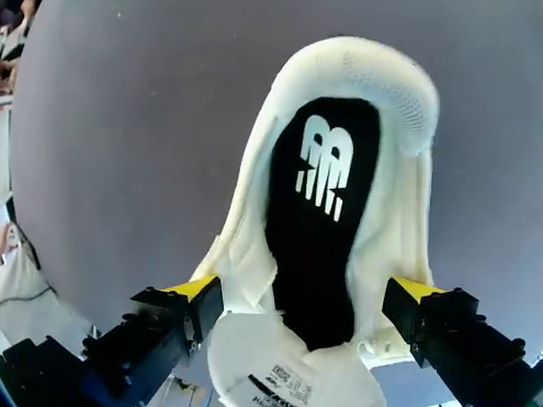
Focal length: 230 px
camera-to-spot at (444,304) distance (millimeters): 60
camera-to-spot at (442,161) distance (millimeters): 143
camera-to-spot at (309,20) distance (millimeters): 128
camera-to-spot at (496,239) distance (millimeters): 150
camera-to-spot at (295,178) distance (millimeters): 138
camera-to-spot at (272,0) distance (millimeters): 126
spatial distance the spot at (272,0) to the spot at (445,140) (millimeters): 176
